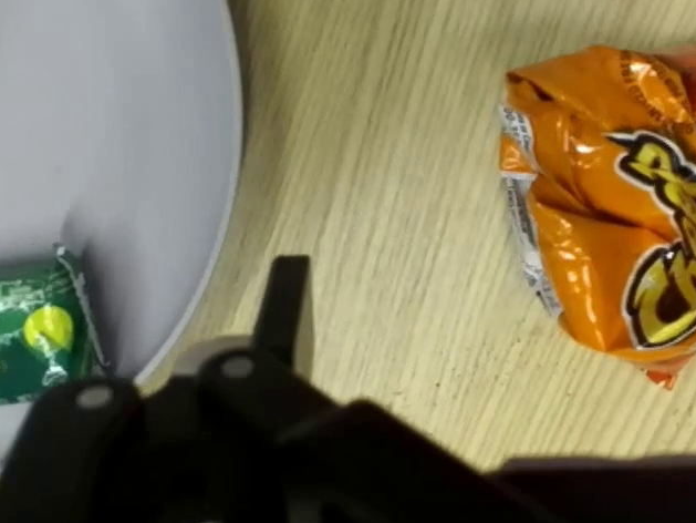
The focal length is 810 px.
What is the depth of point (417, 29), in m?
0.250
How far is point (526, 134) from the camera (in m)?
0.218
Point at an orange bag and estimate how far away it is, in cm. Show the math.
Location: (639, 143)
Edge pixels: (590, 346), (655, 55)
Size in pixels = √((655 − 590)² + (346 − 55)²) = 298 px
Physical size ≈ 7.7 cm
Depth = focal length × physical size / size in pixels = 810 × 7.7 / 298 = 20.9 cm
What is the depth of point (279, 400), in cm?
10.4
